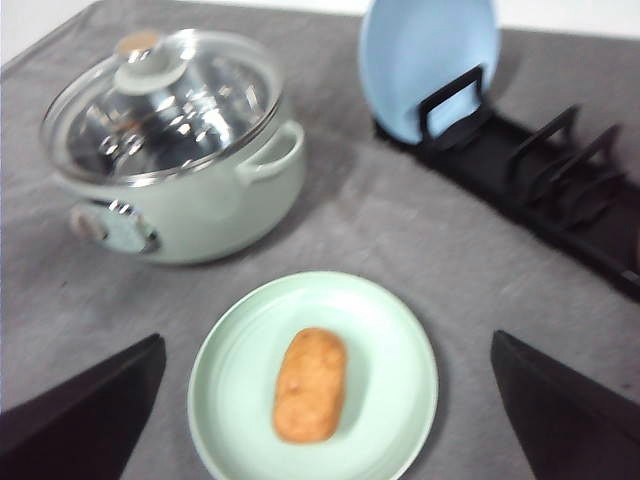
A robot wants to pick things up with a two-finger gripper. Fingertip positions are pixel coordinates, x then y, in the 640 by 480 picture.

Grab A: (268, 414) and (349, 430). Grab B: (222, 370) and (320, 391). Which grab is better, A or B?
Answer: A

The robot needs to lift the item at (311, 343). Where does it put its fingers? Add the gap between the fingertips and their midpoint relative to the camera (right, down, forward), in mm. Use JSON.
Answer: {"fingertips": [[271, 382], [360, 394]], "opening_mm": 73, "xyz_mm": [-11, 119, 359]}

